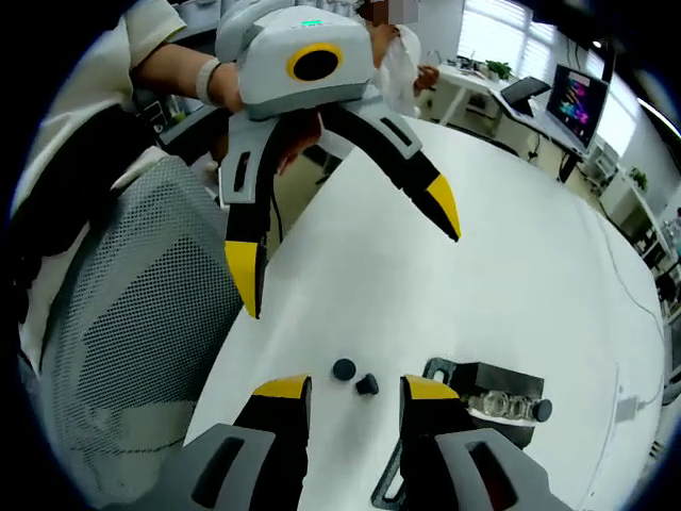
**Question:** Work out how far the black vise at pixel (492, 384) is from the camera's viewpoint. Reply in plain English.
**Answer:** The z-distance from the camera to the black vise at pixel (492, 384) is 4.9 inches.

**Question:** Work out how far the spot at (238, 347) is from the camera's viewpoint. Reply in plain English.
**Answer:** The z-distance from the camera to the spot at (238, 347) is 7.1 inches.

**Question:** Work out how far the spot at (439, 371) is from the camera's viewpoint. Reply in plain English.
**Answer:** The z-distance from the camera to the spot at (439, 371) is 6.7 inches.

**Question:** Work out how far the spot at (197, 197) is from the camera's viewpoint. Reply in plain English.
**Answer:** The z-distance from the camera to the spot at (197, 197) is 6.1 inches.

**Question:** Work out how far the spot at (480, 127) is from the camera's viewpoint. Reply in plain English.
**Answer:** The z-distance from the camera to the spot at (480, 127) is 80.5 inches.

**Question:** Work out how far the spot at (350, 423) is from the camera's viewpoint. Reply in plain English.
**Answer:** The z-distance from the camera to the spot at (350, 423) is 6.0 inches.

